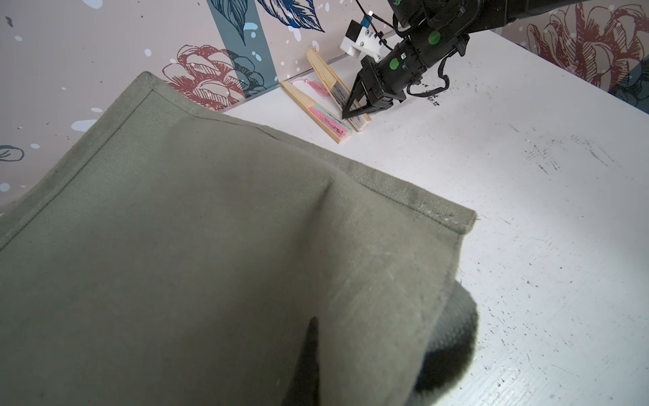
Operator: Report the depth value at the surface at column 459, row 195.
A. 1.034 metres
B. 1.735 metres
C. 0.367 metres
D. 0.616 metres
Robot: C. 0.367 metres
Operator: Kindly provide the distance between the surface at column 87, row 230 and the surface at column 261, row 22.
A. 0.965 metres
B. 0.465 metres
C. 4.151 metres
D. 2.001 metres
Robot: B. 0.465 metres
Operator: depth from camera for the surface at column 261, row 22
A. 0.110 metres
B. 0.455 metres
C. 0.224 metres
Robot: B. 0.455 metres
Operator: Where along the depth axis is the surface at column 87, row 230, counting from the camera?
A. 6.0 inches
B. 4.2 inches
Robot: A. 6.0 inches
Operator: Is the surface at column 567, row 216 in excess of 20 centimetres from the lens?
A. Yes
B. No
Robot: A. Yes
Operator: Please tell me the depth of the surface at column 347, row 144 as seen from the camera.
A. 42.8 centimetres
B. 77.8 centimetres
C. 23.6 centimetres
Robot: A. 42.8 centimetres
